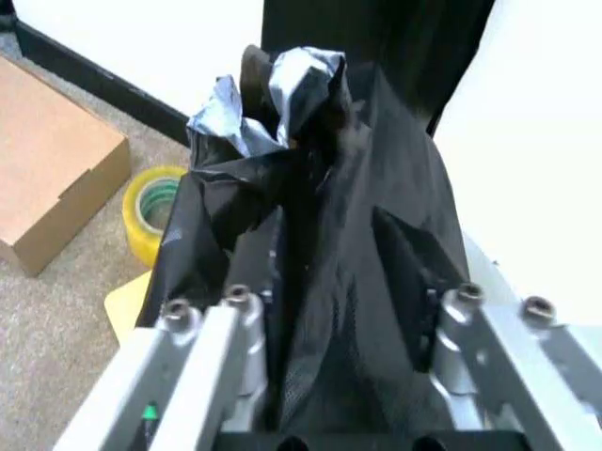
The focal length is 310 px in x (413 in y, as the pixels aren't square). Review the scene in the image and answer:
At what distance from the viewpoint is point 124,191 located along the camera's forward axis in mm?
497

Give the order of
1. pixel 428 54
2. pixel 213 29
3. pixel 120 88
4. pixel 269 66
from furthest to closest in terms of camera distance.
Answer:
pixel 120 88, pixel 213 29, pixel 428 54, pixel 269 66

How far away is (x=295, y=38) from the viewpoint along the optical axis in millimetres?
350

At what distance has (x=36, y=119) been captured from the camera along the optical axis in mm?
443

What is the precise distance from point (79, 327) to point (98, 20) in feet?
1.22

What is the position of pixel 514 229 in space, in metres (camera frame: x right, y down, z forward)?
(0.321, 0.003, 0.447)

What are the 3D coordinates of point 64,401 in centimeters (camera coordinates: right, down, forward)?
(-26.6, 15.0, 34.5)

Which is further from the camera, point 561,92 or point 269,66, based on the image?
point 561,92

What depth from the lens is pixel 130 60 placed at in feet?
1.70

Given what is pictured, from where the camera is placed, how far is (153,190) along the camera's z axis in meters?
0.47

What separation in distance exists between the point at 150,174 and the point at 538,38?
20.33 inches

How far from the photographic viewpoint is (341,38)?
0.34 meters

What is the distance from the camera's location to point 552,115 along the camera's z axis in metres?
0.35

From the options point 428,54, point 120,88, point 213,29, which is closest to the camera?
point 428,54

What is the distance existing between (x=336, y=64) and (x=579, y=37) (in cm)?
32.9

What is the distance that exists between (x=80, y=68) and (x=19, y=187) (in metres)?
0.25

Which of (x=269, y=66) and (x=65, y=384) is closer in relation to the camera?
(x=269, y=66)

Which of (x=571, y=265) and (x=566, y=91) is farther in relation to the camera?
(x=571, y=265)

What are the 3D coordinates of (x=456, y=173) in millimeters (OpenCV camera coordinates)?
(225, -57, 432)

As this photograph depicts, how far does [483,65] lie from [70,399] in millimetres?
558

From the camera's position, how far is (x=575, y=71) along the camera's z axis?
0.33 metres

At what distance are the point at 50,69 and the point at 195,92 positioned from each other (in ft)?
1.04

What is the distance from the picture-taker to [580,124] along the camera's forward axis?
350 millimetres
